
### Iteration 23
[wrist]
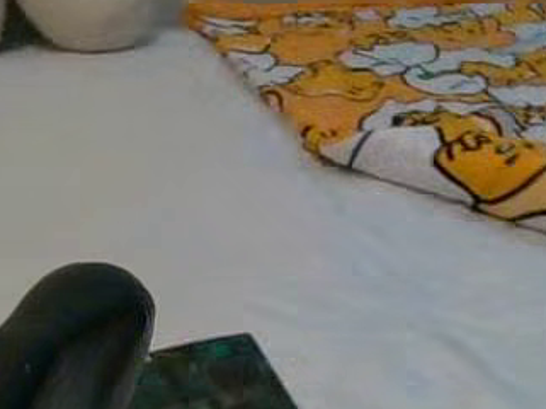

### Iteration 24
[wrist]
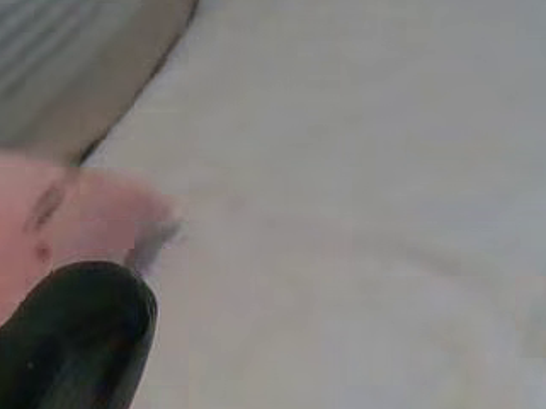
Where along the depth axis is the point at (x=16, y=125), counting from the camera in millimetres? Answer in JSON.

{"estimate_mm": 734}

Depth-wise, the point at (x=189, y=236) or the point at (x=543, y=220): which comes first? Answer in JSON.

{"estimate": "point at (x=543, y=220)"}

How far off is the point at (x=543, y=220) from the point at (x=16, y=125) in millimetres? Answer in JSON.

{"estimate_mm": 532}

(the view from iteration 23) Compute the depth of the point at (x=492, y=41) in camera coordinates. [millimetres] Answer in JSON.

{"estimate_mm": 1045}

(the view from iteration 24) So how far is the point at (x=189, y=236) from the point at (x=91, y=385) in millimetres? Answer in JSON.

{"estimate_mm": 498}

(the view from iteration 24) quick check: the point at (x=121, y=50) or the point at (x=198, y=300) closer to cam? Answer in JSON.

{"estimate": "point at (x=198, y=300)"}

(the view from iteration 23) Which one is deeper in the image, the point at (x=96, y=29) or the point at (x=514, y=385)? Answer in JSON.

{"estimate": "point at (x=96, y=29)"}

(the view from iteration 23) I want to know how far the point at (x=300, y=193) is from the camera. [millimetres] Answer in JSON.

{"estimate_mm": 611}

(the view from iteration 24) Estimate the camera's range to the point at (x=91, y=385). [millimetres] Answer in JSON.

{"estimate_mm": 82}

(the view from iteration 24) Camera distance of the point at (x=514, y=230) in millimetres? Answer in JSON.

{"estimate_mm": 456}

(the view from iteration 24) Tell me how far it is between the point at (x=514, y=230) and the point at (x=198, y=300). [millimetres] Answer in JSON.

{"estimate_mm": 223}

